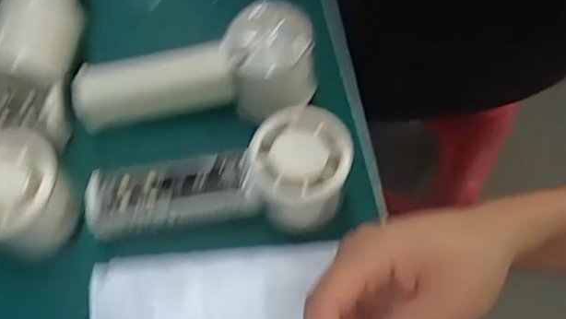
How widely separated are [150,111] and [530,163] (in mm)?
1588

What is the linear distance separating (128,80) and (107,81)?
0.045 ft

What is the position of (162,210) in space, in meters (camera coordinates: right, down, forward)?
(-0.072, 0.030, 0.355)

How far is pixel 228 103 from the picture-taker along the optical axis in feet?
1.30

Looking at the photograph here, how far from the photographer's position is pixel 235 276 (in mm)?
370

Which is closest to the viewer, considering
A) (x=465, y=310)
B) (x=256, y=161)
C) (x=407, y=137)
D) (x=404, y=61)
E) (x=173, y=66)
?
(x=465, y=310)

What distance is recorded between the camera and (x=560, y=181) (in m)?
1.80

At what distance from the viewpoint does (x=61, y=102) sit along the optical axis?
15.15 inches

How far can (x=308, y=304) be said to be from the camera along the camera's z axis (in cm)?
30.2

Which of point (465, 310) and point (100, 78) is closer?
point (465, 310)

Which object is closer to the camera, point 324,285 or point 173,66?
point 324,285

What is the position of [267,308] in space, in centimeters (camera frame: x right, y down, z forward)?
(-0.9, 9.0, 36.3)

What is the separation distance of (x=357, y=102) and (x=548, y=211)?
0.14m

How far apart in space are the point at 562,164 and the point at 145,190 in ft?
5.48

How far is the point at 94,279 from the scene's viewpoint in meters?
0.36

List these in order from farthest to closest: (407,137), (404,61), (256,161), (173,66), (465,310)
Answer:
(407,137), (404,61), (173,66), (256,161), (465,310)

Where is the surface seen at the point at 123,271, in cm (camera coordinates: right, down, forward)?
(-9.9, 6.9, 36.5)

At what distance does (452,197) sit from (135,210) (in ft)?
2.53

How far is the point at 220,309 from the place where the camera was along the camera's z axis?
0.36 m

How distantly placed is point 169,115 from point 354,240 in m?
0.16

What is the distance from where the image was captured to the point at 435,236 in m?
0.32

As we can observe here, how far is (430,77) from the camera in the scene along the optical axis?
736 mm

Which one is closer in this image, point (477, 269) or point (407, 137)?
point (477, 269)
